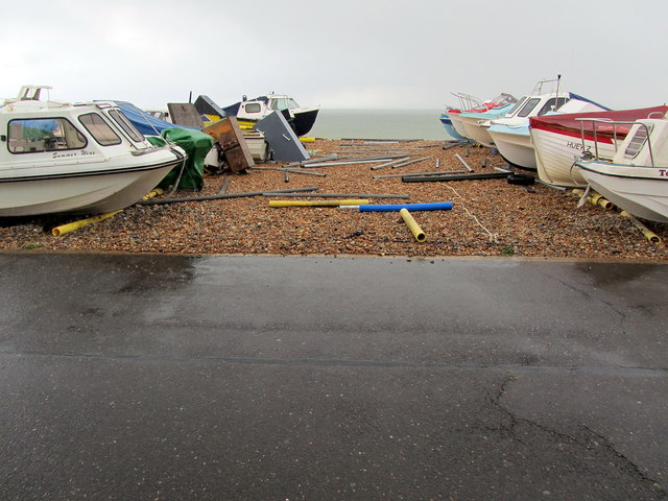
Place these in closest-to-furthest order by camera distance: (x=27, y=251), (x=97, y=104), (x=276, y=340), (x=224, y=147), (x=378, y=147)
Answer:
(x=276, y=340) → (x=27, y=251) → (x=97, y=104) → (x=224, y=147) → (x=378, y=147)

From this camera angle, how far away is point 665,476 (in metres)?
2.66

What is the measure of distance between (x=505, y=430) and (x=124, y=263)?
5.48 meters

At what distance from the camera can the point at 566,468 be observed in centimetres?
273

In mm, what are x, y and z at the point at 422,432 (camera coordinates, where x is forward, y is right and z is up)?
(3047, 600, -1239)

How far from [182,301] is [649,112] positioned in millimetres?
10670

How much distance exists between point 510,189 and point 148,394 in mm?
10466

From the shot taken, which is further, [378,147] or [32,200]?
[378,147]

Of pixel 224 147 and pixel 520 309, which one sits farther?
pixel 224 147

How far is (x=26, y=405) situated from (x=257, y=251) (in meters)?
3.94

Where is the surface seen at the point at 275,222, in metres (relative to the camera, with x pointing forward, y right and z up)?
(8.45, -1.11, 0.52)

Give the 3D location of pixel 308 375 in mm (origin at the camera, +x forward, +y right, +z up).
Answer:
(3705, -212, -1032)

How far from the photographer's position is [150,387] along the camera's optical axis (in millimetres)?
3557

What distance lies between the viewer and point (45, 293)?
214 inches

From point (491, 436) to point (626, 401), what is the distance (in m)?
1.18

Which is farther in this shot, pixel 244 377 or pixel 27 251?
pixel 27 251

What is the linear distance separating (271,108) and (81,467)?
26.1 m

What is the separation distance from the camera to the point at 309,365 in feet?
12.6

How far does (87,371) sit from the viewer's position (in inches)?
149

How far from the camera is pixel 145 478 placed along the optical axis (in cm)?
268

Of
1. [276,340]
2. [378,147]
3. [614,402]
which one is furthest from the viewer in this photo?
[378,147]

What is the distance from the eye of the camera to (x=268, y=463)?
2.79 meters

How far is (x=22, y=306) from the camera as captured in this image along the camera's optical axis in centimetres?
509
